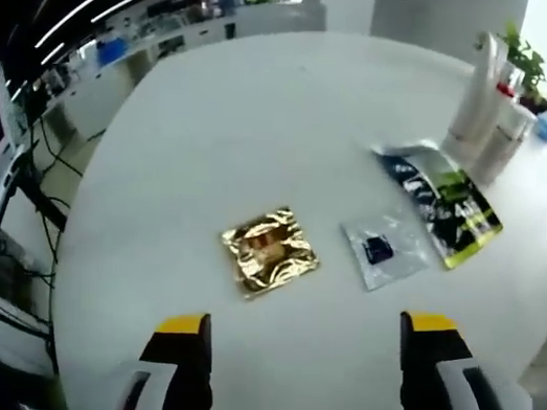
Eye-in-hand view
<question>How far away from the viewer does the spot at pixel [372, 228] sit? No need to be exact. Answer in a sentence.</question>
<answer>Along the camera's viewing axis, the spot at pixel [372, 228] is 18 centimetres out.</answer>
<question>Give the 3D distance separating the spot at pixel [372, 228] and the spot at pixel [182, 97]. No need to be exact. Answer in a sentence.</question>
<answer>The spot at pixel [182, 97] lies at a distance from the spot at pixel [372, 228] of about 40 centimetres.</answer>
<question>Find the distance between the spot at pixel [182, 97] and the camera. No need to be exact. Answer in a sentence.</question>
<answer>The spot at pixel [182, 97] sits 37 centimetres from the camera.</answer>
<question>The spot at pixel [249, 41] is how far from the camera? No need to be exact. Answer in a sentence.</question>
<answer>Seen from the camera, the spot at pixel [249, 41] lies at a depth of 66 centimetres.</answer>
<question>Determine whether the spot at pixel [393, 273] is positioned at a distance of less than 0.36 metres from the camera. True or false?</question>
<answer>true</answer>
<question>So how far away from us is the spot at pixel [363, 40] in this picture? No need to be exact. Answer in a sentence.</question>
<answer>The depth of the spot at pixel [363, 40] is 68 centimetres.</answer>
